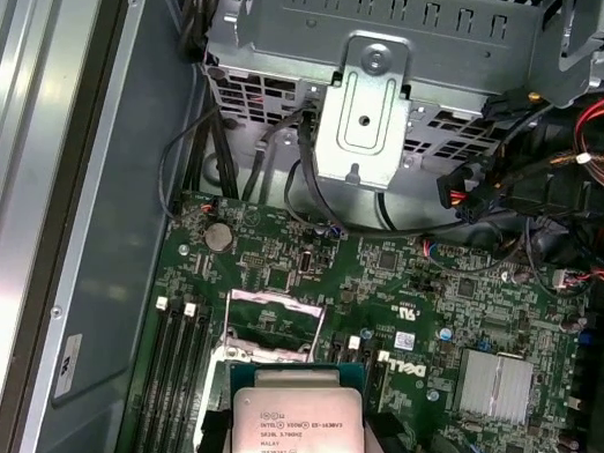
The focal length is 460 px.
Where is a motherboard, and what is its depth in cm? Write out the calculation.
Location: (468, 353)
Edge pixels: (143, 328), (567, 410)
Apparent span = √((567 - 143)² + (410 - 328)²) = 432 px
True span ≈ 30.3 cm
Depth = focal length × true span / apparent span = 460 × 30.3 / 432 = 32.3 cm
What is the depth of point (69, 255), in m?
0.19
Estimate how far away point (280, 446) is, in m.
0.14
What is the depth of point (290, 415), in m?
0.14
